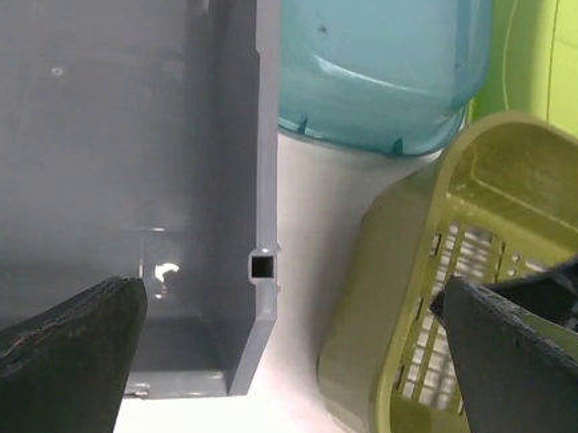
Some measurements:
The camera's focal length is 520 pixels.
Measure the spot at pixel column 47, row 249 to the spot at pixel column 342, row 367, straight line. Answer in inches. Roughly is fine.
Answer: approx. 10 in
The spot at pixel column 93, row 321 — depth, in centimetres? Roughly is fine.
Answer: approx. 12 cm
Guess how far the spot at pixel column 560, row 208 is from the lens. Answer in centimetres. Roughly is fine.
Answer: approx. 48 cm
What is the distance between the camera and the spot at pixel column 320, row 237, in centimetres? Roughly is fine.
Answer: approx. 48 cm
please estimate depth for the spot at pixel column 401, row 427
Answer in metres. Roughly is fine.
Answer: approx. 0.45 m
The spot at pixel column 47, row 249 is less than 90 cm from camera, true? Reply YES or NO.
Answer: YES
